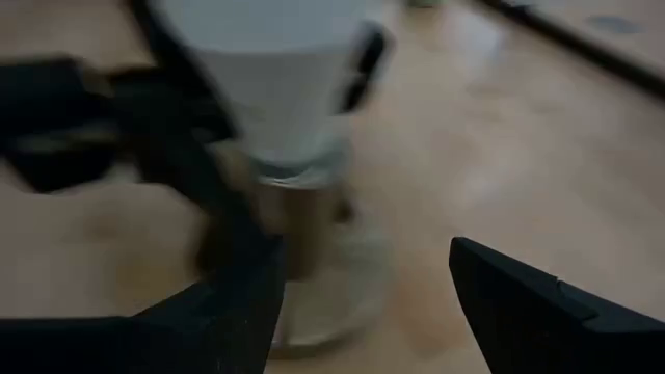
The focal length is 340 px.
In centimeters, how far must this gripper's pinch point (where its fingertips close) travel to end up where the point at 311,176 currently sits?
3.2

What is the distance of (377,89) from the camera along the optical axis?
1.098 ft

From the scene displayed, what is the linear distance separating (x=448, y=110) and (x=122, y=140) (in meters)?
0.27

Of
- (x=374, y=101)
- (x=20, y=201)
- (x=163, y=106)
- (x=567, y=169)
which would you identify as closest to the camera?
(x=163, y=106)

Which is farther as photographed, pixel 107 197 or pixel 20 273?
pixel 107 197

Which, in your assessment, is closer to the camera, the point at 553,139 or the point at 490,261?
the point at 490,261

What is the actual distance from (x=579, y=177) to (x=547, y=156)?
0.096ft

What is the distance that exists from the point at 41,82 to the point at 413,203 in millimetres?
192

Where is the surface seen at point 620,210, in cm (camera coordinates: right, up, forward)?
(19.8, -1.5, 23.0)

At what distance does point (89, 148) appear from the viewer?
0.14 m

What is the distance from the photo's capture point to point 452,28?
18.96 inches

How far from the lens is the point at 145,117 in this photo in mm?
132

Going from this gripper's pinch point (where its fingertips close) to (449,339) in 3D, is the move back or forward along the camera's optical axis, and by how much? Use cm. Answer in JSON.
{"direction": "forward", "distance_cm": 4.4}

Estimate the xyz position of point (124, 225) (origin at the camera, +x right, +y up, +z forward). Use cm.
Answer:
(-11.8, -2.1, 18.9)

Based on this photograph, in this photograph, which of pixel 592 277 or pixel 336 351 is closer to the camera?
pixel 336 351

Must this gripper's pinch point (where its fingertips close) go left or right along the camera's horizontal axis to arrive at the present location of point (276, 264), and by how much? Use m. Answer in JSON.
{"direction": "left", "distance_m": 0.026}

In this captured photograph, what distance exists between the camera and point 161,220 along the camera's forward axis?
19.4cm

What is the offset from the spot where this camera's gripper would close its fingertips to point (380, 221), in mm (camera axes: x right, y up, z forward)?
(18, -1, 95)

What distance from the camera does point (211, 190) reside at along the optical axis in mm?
128

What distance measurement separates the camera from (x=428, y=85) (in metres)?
0.35

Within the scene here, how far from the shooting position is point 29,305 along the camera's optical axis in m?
0.15

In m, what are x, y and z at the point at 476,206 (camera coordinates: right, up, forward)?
(0.094, -0.011, 0.221)

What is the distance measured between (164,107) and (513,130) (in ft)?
0.94

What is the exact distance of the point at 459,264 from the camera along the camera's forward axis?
0.320 feet

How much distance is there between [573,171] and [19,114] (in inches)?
13.15

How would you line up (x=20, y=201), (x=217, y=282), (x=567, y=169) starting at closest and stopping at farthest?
(x=217, y=282)
(x=20, y=201)
(x=567, y=169)

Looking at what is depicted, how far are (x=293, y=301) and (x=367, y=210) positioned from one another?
7.5 centimetres
